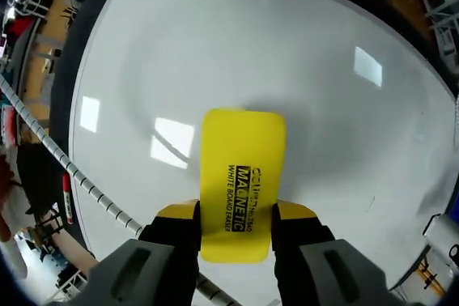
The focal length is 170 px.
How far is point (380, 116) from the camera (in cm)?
14.5
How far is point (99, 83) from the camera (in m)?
0.166
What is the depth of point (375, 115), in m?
0.146
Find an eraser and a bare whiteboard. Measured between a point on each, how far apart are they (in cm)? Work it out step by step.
Eraser: pixel (241, 164), depth ≈ 9.3 cm
Bare whiteboard: pixel (257, 52), depth ≈ 15.3 cm
Gap in the image plane ≈ 9.5 cm
Depth gap = 15.3 − 9.3 = 6.0 cm
Distance = √(gap in the image plane² + depth gap²) = √(9.5² + 6.0²) = 11.2 cm
